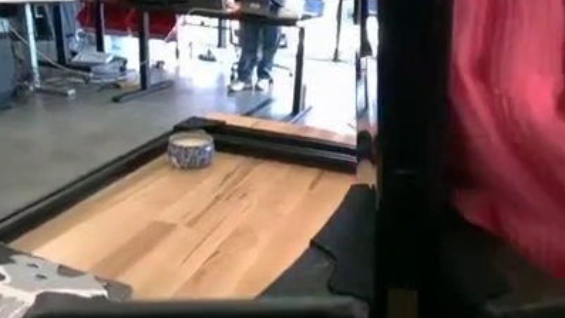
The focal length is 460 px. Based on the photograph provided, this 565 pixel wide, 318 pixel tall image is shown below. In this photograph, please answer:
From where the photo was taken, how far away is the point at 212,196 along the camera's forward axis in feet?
1.958

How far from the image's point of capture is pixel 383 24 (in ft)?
0.229

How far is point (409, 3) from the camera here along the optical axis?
0.224 feet

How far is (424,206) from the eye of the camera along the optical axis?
0.242 ft

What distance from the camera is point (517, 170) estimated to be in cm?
8.4

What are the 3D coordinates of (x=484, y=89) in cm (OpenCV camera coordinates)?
(4.0, -1.4, 8.7)

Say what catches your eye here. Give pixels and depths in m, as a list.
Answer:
- desk (268, 17): 3.580 m

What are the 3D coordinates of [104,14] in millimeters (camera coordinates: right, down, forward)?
(-1668, -1375, 4589)

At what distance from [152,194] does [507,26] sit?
55.4 centimetres

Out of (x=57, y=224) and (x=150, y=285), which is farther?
(x=57, y=224)

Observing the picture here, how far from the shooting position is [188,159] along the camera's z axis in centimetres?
66.2

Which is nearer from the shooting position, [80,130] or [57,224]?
[57,224]

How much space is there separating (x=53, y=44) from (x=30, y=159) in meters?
1.957

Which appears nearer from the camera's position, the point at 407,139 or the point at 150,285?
the point at 407,139

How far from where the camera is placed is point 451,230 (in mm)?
76

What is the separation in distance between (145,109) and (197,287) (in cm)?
358.1

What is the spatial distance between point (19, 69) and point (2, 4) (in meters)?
0.484

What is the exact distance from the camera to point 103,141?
10.344 feet
